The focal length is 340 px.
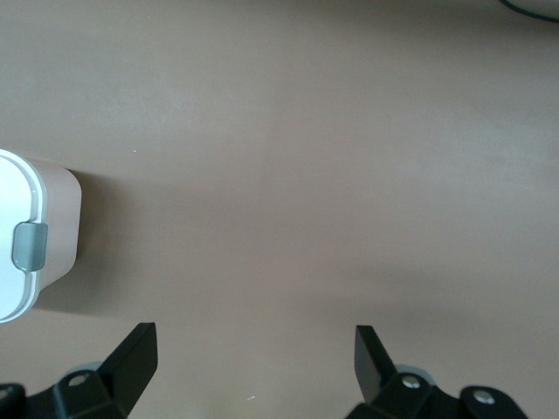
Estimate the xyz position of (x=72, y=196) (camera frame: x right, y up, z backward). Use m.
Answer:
(-0.339, 0.023, -0.544)

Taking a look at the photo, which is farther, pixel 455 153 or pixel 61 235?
pixel 455 153

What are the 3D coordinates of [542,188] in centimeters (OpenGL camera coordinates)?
(46.2, 3.9, -59.1)

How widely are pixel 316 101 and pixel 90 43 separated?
0.392 m

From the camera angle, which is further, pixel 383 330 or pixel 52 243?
pixel 383 330

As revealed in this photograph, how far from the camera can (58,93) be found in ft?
1.868

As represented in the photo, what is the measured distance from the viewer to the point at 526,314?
0.618 metres

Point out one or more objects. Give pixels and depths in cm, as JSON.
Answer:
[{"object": "box", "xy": [59, 229], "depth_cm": 50.7}]

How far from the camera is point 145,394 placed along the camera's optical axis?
635mm

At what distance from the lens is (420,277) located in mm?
609

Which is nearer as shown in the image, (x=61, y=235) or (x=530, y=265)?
(x=61, y=235)

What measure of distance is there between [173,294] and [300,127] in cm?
37.4

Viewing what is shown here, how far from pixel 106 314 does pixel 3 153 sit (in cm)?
32.3

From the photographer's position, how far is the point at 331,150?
1.912 ft

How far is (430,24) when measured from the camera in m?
0.559

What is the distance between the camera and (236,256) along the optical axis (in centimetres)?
60.4

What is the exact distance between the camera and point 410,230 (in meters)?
0.599

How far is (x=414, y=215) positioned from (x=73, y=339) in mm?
662
